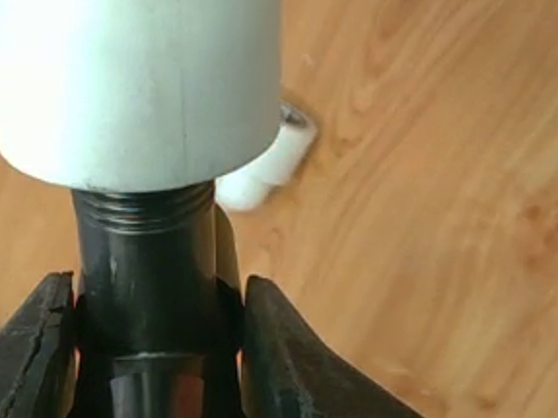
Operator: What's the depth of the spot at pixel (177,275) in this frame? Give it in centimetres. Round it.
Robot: 11 centimetres
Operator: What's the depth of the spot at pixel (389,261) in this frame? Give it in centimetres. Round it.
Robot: 38 centimetres
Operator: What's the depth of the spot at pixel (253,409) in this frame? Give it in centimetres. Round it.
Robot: 11 centimetres
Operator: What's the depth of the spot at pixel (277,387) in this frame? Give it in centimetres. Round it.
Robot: 10 centimetres
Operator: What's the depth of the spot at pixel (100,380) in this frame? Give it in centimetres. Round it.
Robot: 11 centimetres
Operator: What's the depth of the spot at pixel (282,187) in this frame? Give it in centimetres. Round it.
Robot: 41 centimetres
